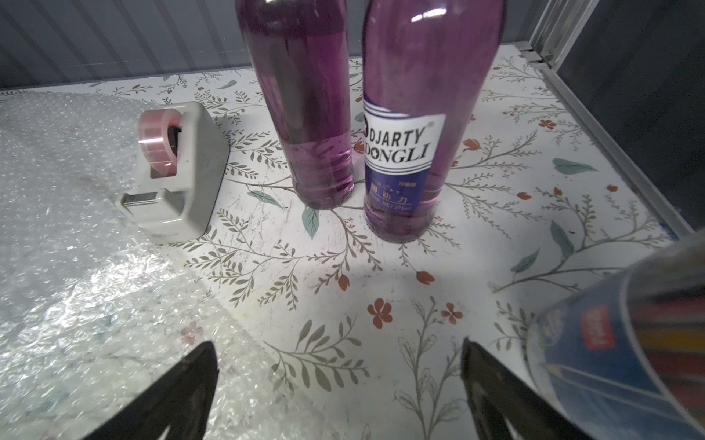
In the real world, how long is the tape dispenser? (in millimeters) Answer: 120 millimeters
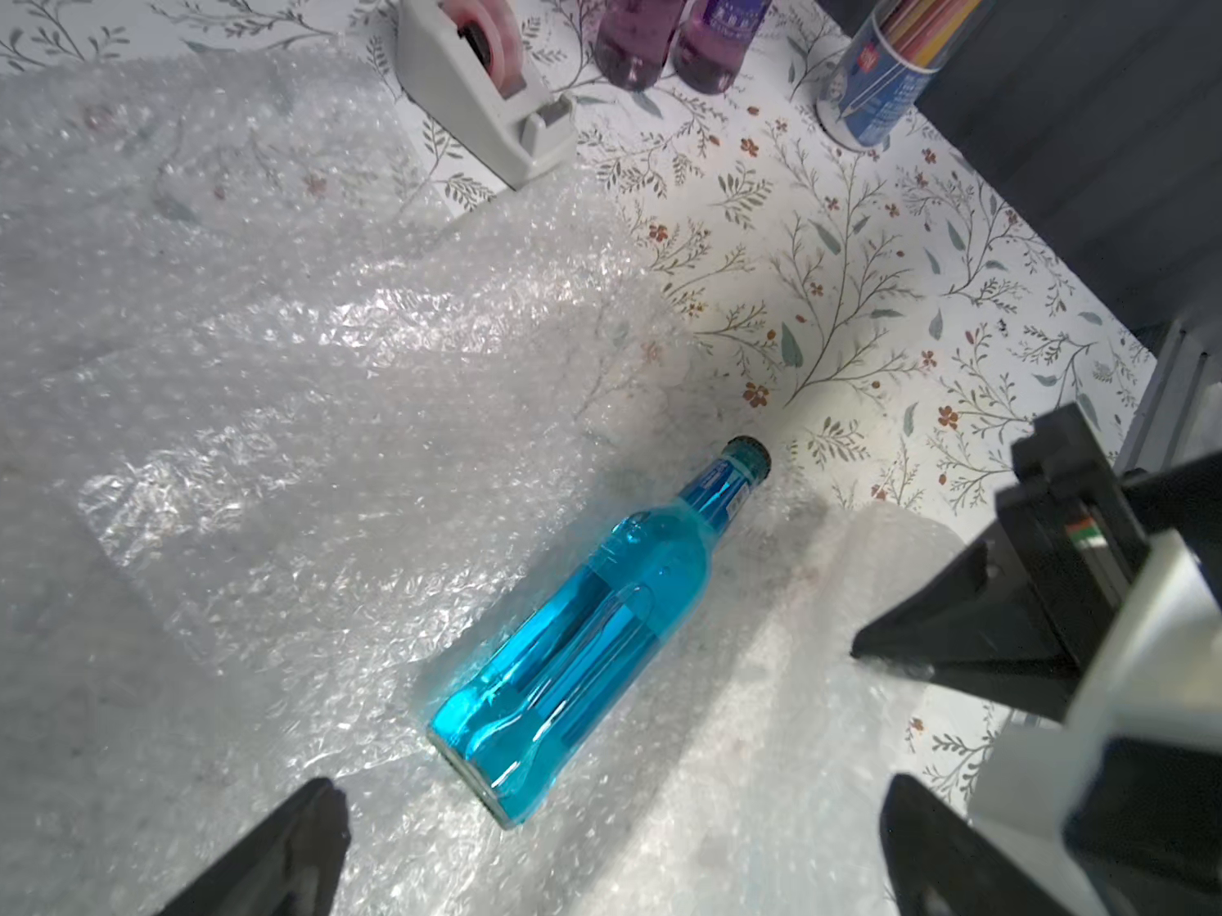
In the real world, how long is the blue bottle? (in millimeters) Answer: 205 millimeters
